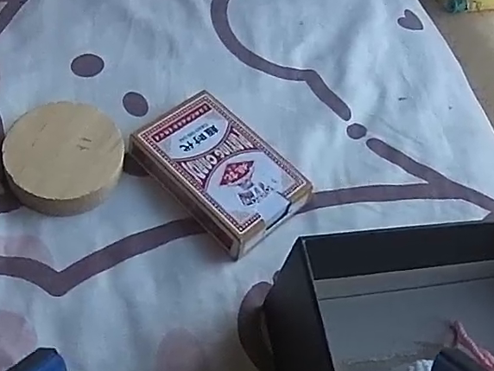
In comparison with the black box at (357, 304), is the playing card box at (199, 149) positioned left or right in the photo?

left

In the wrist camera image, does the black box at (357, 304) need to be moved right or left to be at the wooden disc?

left

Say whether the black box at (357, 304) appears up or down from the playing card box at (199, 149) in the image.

down

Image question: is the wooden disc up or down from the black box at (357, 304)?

up

